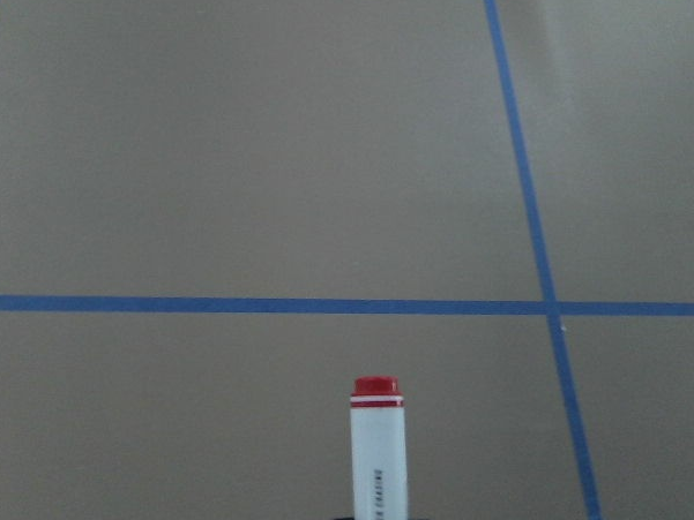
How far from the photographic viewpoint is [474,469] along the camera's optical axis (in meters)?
0.33

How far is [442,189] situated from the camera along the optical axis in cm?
40.1

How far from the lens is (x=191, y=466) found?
30.9cm

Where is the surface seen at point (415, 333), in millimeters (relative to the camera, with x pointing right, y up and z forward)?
(46, -49, 358)

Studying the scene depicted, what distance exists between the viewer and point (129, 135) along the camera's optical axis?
1.235ft

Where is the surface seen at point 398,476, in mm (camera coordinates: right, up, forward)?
(15, -62, 152)

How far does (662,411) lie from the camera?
0.37 m

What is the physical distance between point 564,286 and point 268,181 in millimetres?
225

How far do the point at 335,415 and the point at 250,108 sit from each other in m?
0.23

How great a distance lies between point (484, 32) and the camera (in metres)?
0.46

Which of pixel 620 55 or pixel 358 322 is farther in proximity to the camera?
pixel 620 55

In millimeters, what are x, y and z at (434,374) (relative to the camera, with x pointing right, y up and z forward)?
(57, -75, 351)

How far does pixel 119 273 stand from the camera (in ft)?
1.12

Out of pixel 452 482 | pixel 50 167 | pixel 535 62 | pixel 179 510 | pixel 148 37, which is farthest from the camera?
pixel 535 62

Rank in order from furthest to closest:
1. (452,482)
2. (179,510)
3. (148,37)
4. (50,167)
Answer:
(148,37) > (50,167) > (452,482) > (179,510)

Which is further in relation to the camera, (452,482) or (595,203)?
(595,203)

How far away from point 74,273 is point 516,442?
11.85 inches

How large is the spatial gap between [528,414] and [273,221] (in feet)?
0.70

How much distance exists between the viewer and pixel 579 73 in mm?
462

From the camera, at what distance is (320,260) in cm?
36.6

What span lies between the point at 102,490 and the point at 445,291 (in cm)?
24.3

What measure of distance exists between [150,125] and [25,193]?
0.09 metres

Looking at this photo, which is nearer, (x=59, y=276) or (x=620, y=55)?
(x=59, y=276)
